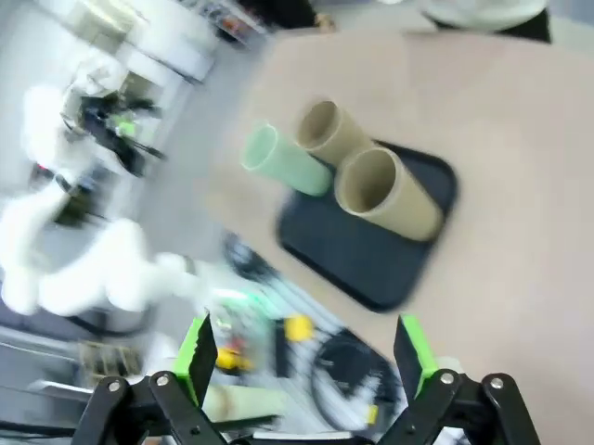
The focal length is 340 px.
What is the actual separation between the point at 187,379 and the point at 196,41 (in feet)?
14.599

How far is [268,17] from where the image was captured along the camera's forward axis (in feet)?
6.966

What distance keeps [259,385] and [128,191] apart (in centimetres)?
372.1

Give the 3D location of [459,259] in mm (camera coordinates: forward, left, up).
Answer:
(441, -229, -38)

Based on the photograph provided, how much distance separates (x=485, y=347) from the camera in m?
0.379

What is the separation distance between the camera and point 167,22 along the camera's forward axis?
327.9cm

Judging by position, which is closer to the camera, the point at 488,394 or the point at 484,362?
the point at 488,394

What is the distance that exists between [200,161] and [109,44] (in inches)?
74.33

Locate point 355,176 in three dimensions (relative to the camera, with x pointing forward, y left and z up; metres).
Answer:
(0.424, -0.072, 0.072)

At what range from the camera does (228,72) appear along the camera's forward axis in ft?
10.733

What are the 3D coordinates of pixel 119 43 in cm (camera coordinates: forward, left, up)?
(302.4, 206.0, 216.9)

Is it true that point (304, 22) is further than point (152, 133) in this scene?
No

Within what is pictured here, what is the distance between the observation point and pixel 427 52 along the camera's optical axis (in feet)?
1.866

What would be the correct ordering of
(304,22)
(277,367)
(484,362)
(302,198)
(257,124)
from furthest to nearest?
(304,22) > (257,124) > (277,367) > (302,198) > (484,362)

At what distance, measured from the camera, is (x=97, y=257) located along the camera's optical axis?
0.700m

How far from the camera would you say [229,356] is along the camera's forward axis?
0.858 m

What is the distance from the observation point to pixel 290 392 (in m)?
0.759

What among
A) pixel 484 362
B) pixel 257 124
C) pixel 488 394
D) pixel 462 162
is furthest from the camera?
pixel 257 124

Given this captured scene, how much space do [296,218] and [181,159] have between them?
3126mm

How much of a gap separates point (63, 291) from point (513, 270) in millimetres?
883

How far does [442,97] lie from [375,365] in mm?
516

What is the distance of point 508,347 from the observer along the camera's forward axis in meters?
0.357
